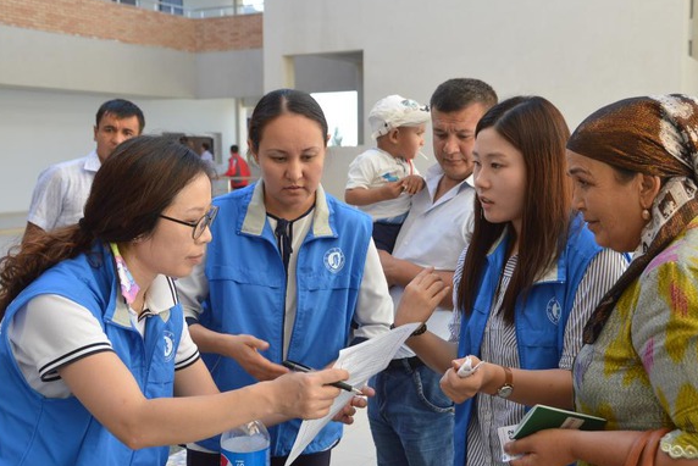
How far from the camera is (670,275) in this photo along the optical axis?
1.12m

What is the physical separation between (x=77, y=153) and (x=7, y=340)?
17166 mm

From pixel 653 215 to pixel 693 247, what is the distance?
0.38 feet

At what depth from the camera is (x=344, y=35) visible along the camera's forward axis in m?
12.1

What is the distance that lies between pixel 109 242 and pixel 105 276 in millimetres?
76

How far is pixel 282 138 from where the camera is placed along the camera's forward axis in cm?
183

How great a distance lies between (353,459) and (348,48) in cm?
953

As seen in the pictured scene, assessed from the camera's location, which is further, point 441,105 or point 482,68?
point 482,68

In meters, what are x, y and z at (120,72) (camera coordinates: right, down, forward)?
(-5.33, -3.74, 15.96)

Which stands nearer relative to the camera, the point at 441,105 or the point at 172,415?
the point at 172,415

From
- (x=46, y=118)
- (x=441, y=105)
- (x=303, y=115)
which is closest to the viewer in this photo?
(x=303, y=115)

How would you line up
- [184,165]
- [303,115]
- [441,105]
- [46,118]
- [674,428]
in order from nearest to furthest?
[674,428] → [184,165] → [303,115] → [441,105] → [46,118]

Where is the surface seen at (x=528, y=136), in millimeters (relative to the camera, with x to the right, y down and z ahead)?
(425, -229, 1609)

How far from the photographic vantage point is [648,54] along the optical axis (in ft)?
32.2

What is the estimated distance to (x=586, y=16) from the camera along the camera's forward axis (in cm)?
1014

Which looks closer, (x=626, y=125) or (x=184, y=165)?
(x=626, y=125)

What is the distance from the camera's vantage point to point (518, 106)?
163 cm

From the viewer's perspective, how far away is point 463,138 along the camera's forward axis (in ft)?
7.49

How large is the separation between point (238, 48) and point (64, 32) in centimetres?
408

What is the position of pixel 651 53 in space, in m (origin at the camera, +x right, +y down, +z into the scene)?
(4.35, -2.59, 9.79)

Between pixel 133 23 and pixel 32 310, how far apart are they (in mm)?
16349

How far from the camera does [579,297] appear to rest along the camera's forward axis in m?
1.52

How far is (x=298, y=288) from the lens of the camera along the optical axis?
182 cm
